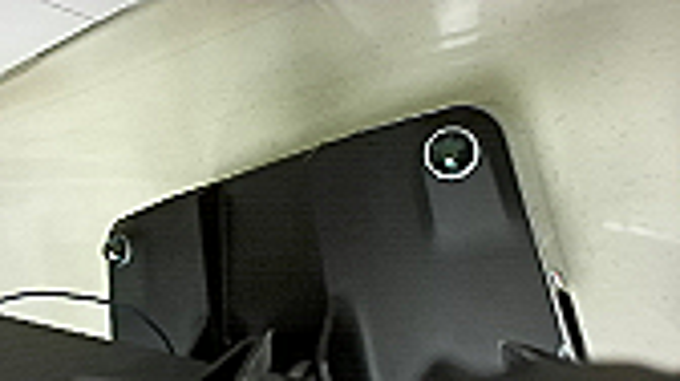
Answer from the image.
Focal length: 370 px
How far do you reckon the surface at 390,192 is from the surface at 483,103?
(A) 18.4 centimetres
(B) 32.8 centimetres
B
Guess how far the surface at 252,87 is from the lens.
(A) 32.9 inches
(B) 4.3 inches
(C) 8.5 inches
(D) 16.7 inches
A
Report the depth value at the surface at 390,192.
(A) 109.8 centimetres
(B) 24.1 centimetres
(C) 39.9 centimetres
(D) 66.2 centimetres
C
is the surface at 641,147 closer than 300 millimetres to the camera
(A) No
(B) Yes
A
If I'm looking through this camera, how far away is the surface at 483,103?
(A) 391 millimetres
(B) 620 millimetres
B
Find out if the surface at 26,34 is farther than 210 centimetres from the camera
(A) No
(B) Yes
A
